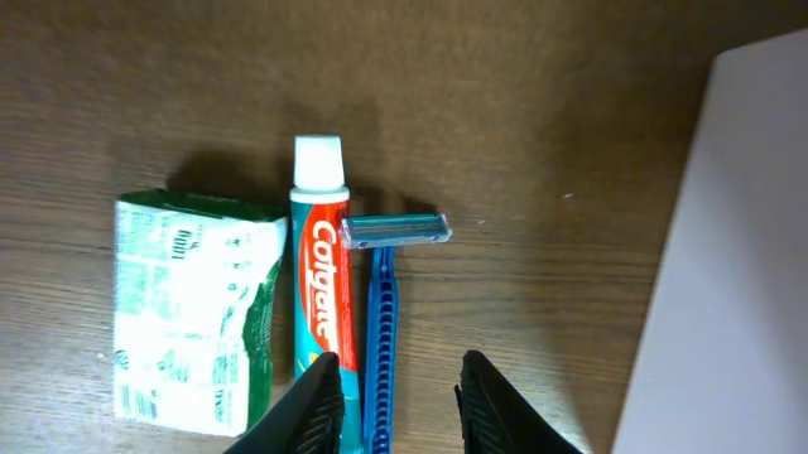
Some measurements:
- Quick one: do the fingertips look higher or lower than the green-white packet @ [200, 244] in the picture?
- Lower.
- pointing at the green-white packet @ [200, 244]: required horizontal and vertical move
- Left by 7.0 cm, up by 0.6 cm.
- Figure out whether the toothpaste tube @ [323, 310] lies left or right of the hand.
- Left.
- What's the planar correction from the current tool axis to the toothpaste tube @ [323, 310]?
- Left by 3.0 cm, down by 2.3 cm.
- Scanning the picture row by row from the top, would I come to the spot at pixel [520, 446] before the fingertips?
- No.
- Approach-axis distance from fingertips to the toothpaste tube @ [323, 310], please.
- Approx. 5.4 cm.
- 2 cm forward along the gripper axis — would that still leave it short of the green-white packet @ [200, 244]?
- Yes.
